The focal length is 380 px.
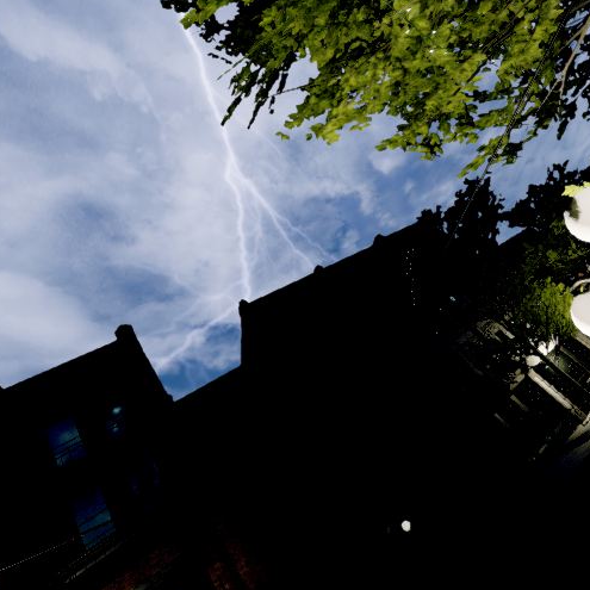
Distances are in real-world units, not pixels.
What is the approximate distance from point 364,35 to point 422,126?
1.79 meters

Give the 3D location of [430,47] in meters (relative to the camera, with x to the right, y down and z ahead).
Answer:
(1.24, -2.25, 3.26)

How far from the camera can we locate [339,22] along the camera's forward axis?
2.87m

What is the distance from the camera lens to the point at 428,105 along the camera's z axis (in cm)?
402

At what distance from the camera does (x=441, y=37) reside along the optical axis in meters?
3.16

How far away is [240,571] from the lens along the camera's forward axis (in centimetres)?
1273

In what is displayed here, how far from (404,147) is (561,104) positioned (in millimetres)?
10676

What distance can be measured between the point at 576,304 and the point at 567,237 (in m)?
23.7

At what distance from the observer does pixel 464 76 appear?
3.59m

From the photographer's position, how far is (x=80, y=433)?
50.1ft

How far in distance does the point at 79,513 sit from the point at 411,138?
15597mm

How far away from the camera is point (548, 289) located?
16.4 meters

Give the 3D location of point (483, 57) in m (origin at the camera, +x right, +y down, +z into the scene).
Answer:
(1.77, -2.23, 3.36)

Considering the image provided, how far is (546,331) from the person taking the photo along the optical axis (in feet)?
52.9

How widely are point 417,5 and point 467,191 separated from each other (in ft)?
47.2

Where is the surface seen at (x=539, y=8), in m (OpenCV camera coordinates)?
(1.99, -2.33, 2.86)

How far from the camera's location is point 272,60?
405 cm

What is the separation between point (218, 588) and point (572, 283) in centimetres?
1468
